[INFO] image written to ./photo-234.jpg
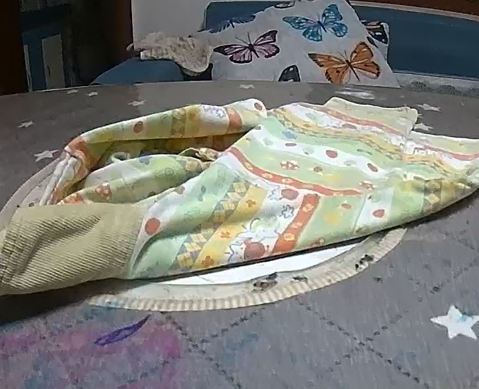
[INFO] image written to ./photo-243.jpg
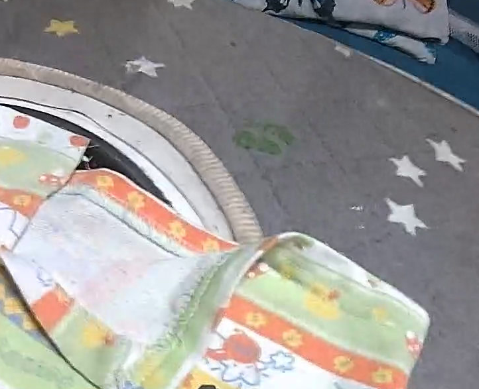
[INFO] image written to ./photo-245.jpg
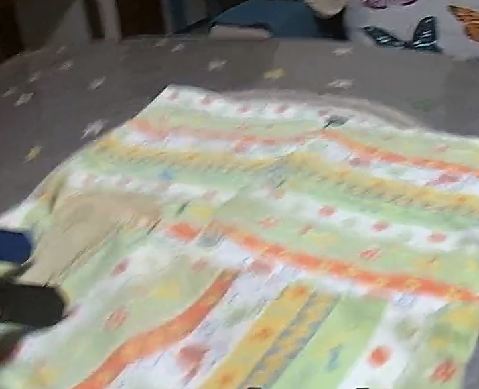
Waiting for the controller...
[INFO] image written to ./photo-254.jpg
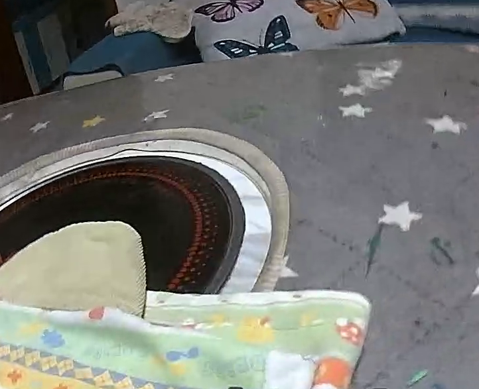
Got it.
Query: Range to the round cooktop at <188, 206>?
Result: 30.7 centimetres
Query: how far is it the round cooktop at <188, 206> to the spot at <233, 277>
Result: 8.0 centimetres
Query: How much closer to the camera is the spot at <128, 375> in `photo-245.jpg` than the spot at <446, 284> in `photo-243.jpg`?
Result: 4.4 centimetres
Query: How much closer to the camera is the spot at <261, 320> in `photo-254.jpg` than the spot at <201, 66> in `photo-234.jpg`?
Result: 146.8 centimetres
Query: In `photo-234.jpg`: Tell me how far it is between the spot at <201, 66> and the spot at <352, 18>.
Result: 56.8 centimetres
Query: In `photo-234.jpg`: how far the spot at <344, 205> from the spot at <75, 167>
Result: 18.4 centimetres
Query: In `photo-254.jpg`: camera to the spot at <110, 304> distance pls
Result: 21.8 centimetres
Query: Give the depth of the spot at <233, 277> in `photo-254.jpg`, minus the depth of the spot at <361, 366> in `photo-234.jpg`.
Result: 4.5 centimetres
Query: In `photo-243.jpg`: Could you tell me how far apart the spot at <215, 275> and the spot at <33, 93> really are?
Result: 15.5 centimetres
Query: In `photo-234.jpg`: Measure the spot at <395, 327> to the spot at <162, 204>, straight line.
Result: 13.9 centimetres
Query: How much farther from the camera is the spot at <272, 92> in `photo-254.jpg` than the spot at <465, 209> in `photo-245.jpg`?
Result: 16.5 centimetres
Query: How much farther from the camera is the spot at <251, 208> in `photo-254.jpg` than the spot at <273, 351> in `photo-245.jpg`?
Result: 9.8 centimetres
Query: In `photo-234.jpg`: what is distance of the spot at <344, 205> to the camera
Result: 31.3 centimetres
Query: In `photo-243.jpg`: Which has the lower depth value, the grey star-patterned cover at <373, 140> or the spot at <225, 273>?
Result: The spot at <225, 273>
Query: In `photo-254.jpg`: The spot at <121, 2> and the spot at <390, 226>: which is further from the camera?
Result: The spot at <121, 2>
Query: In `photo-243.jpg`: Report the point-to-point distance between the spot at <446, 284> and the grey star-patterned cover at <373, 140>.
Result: 11.1 centimetres
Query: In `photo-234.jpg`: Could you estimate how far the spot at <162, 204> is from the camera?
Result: 27.0 centimetres
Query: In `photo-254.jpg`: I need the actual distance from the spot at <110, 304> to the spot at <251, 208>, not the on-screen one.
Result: 10.6 centimetres
